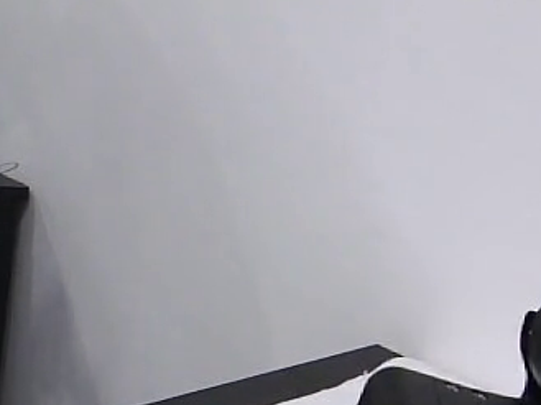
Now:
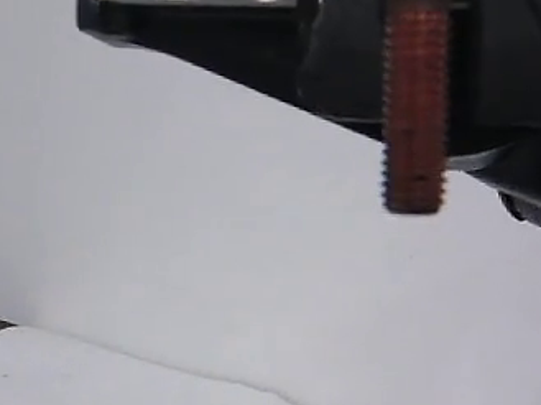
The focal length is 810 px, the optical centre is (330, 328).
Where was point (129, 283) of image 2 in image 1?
[509, 329]
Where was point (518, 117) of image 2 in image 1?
moved
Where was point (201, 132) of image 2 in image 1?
out of view
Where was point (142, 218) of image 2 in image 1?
[530, 268]
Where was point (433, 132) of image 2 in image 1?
moved
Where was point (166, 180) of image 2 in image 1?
out of view
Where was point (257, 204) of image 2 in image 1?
out of view
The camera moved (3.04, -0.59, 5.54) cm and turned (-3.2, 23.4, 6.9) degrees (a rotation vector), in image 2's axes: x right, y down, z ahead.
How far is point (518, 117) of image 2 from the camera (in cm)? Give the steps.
Match in image 1: it moved, so can't triangulate
Estimated depth ≈ 16.3 cm
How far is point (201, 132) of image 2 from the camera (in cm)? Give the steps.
Match in image 1: out of view, so can't triangulate
Estimated depth ≈ 77.4 cm
